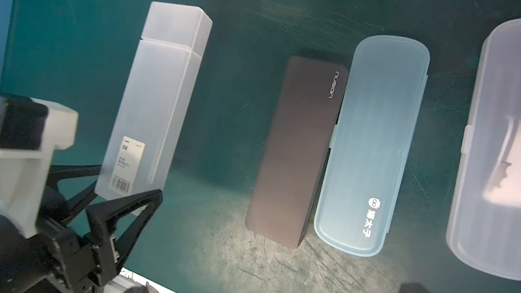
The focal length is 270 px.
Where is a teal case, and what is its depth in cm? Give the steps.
Pixel: (370, 142)
Edges: (333, 134), (407, 153)
Size in pixels = √((407 − 333)² + (153 − 134)²) = 76 px
Physical size ≈ 7.6 cm
Distance = focal length × physical size ÷ size in pixels = 270 × 7.6 ÷ 76 = 27.0 cm
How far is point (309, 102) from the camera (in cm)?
29.7
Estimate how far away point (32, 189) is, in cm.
19.4
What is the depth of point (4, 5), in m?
0.525
